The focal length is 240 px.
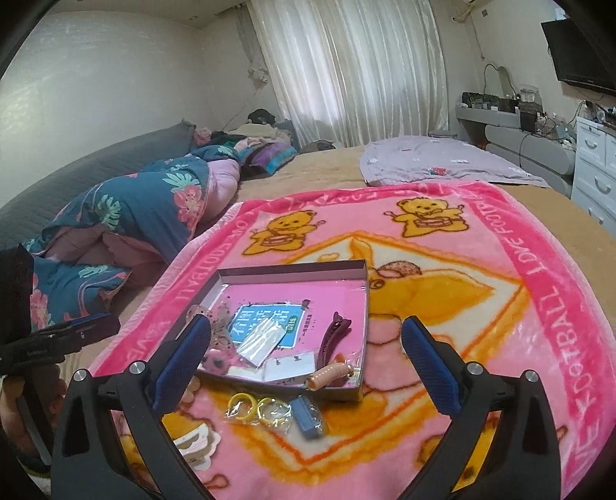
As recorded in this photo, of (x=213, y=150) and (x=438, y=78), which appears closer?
(x=213, y=150)

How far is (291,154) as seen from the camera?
1566mm

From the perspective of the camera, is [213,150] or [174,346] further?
[213,150]

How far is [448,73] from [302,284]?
9.915 ft

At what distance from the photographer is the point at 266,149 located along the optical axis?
54.69 inches

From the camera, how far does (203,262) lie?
0.580 meters

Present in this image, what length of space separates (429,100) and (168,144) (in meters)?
2.693

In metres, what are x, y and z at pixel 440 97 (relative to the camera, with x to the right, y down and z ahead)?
(1.547, -1.780, 1.942)

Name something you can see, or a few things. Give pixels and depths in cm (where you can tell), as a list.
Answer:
- shallow box (293, 269): 42.5 cm
- grey cloth (435, 162)
- peach spiral clip (327, 379): 21.1 cm
- pink bear blanket (481, 269): 32.4 cm
- maroon hair clip (334, 339): 29.0 cm

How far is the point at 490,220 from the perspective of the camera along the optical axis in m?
0.431

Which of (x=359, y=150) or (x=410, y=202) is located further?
(x=359, y=150)

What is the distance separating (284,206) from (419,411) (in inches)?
26.47

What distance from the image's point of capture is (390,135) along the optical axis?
2324 millimetres

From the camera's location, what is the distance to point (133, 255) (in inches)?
22.19

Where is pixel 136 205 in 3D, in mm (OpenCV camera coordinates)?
(-441, -124, 493)

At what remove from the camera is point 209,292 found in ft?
1.429

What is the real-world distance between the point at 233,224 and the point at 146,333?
0.425 meters

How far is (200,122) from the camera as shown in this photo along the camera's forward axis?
210.3cm
